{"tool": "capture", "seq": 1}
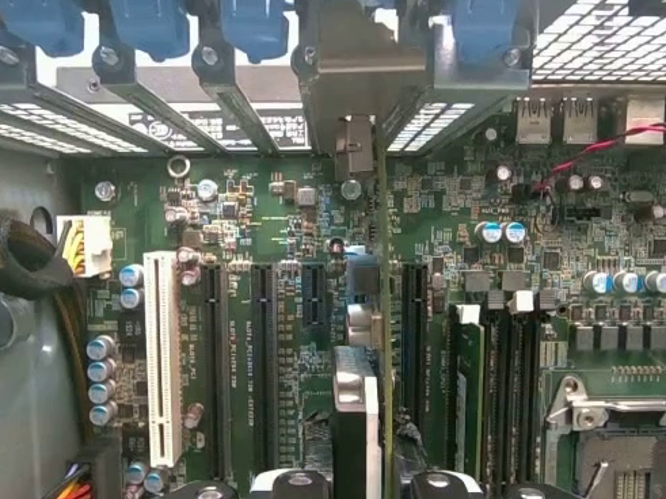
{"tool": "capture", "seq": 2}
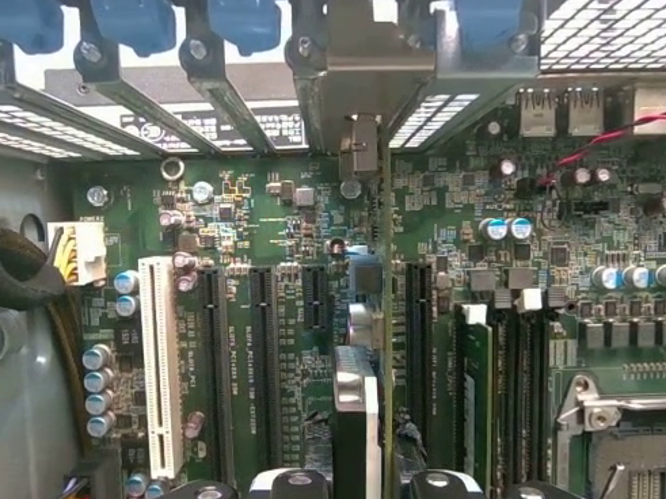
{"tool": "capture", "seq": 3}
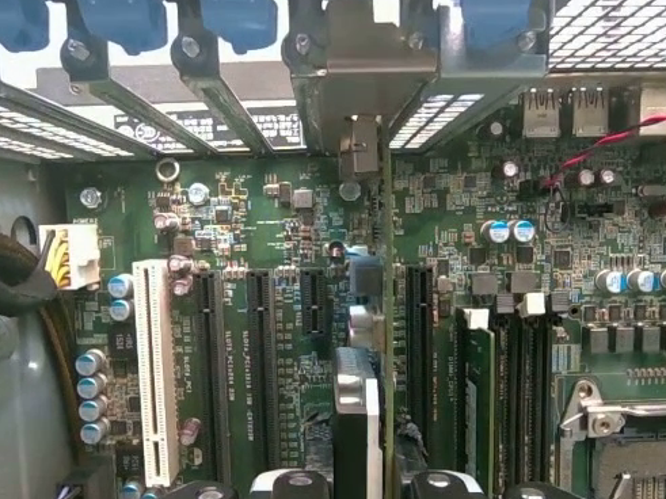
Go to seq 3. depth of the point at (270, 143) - 19.9 centimeters
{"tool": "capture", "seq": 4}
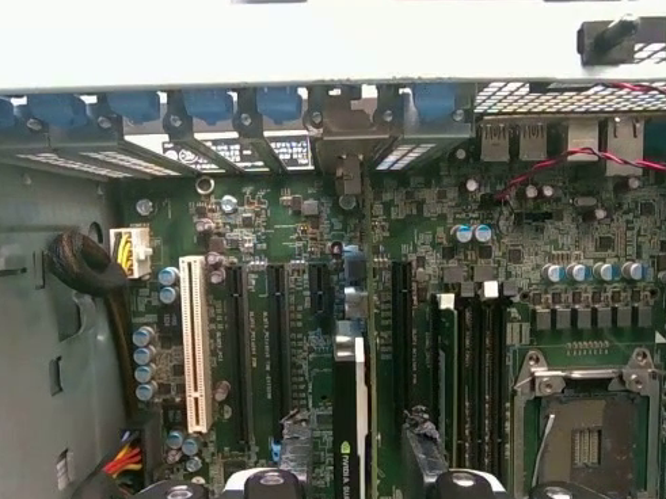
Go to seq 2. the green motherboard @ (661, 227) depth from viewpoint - 21.5 centimeters
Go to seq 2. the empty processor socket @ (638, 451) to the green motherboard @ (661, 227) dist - 9.3 centimeters
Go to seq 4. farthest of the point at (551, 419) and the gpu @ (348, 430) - the point at (551, 419)
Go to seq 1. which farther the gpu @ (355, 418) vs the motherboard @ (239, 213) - the motherboard
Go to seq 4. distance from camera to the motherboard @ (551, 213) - 25.6 centimeters
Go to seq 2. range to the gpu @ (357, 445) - 12.3 centimeters
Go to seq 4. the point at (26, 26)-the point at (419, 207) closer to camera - the point at (26, 26)
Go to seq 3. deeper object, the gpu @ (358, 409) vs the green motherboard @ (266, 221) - the green motherboard
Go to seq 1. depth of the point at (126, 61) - 10.9 centimeters
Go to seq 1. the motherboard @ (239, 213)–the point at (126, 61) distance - 11.3 centimeters
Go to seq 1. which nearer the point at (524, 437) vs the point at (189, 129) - the point at (189, 129)
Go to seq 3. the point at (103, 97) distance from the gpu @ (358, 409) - 8.9 centimeters
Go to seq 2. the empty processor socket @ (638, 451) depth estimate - 21.6 centimeters
